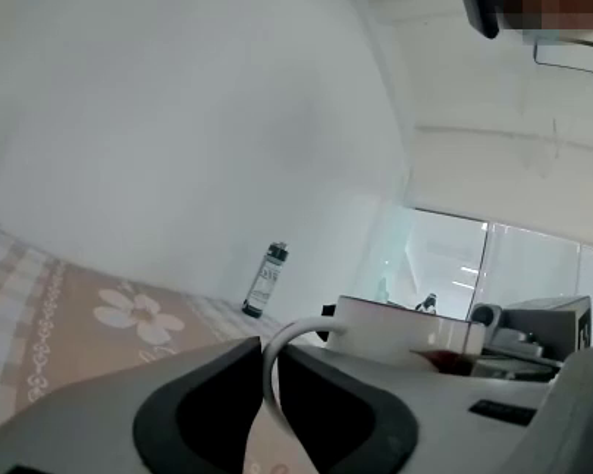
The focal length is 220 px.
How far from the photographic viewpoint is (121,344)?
0.233 meters

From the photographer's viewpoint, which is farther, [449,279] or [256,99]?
[449,279]

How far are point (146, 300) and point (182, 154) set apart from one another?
1.188ft

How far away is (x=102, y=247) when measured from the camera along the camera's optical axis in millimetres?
393

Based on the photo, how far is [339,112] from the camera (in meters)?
0.976

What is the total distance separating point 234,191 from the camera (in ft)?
2.110

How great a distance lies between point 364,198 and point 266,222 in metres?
0.807

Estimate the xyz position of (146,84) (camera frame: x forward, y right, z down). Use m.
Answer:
(0.375, -0.339, -0.353)

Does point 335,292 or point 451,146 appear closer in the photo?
point 335,292

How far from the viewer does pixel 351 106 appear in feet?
3.429

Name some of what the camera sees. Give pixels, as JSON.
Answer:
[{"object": "handle", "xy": [270, 357]}]

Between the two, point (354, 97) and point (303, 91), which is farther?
point (354, 97)

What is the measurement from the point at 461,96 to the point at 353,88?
5.159 ft

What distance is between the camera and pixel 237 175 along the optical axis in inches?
25.08

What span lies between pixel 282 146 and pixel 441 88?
2086mm

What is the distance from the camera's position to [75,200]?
0.330 metres

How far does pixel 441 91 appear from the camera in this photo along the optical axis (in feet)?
5.755

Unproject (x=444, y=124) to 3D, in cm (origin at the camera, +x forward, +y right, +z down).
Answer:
(211.8, 169.4, -125.2)
